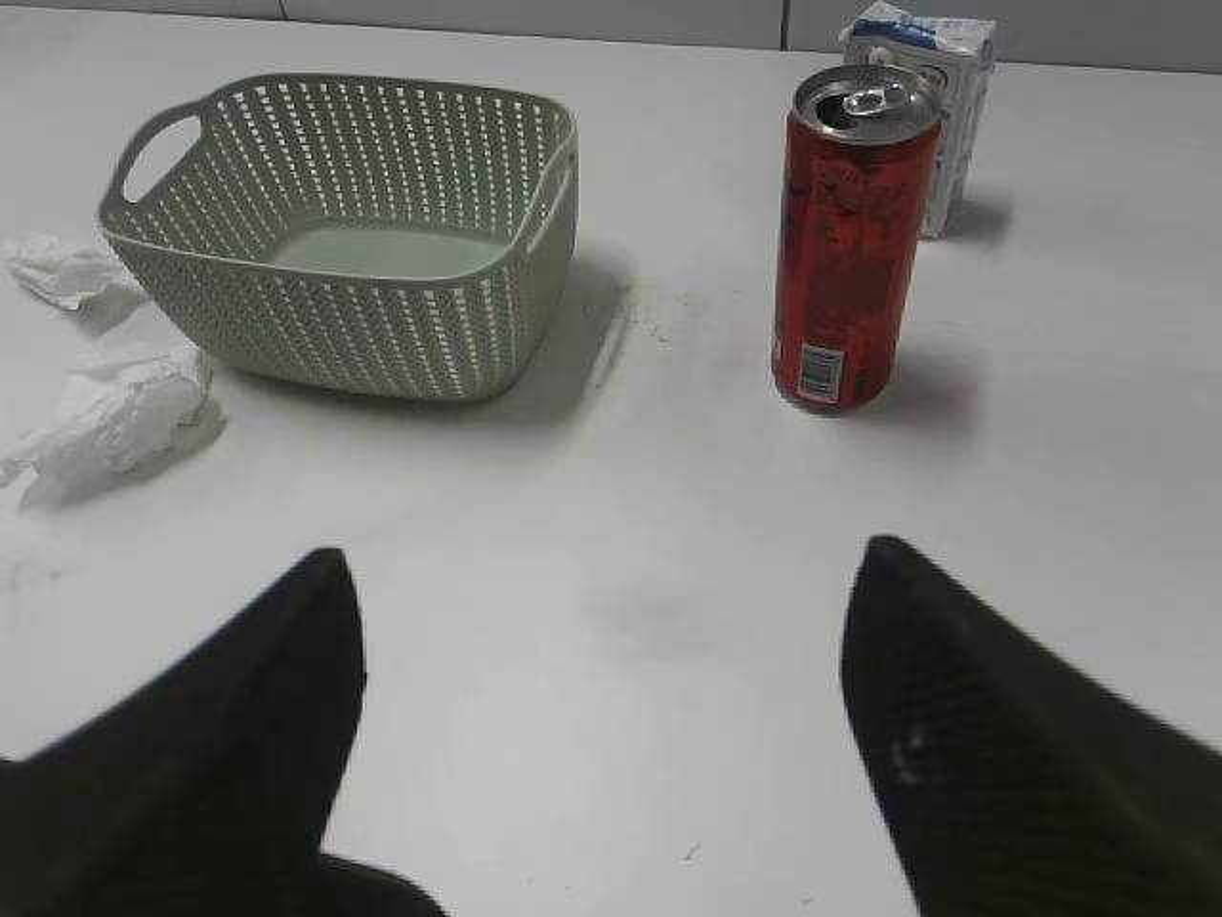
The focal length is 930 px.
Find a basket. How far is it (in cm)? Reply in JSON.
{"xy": [354, 234], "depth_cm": 54.2}
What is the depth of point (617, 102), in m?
0.634
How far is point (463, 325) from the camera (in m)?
0.389
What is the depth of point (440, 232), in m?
0.535
